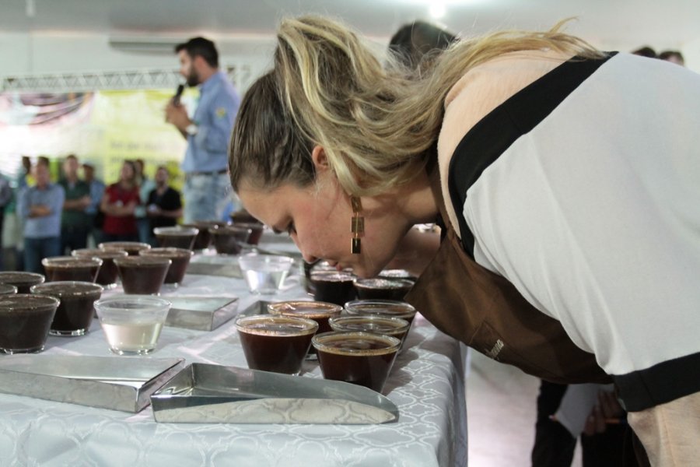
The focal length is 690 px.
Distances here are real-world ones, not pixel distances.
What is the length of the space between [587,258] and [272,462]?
0.43 metres

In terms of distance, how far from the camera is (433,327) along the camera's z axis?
56.9 inches

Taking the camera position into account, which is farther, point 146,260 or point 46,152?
point 46,152

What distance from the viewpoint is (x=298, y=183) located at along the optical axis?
1174 mm

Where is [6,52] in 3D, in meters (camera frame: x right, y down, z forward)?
(-4.56, -2.40, 9.15)

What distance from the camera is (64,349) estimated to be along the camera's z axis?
3.77ft

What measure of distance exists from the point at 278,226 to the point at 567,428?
1.37 meters

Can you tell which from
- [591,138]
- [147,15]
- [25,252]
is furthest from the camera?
[147,15]

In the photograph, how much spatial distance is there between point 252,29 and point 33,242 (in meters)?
3.78

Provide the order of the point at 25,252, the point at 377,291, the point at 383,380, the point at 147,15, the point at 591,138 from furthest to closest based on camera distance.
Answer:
the point at 147,15 > the point at 25,252 > the point at 377,291 > the point at 383,380 > the point at 591,138

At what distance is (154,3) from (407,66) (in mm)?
6710

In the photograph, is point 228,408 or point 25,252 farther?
point 25,252

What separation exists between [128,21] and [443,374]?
318 inches

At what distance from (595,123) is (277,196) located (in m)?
0.58

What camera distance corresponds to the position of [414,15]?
7.34 metres

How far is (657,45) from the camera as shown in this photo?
791 cm

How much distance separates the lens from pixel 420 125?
105 centimetres

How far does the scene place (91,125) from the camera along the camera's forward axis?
29.9 ft

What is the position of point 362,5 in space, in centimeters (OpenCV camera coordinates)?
(12, -227, 685)

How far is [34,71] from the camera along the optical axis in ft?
29.9

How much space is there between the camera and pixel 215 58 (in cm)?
439

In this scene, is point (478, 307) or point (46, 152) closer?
point (478, 307)

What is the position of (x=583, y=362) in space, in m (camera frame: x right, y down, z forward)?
(0.37, 0.21, 1.10)
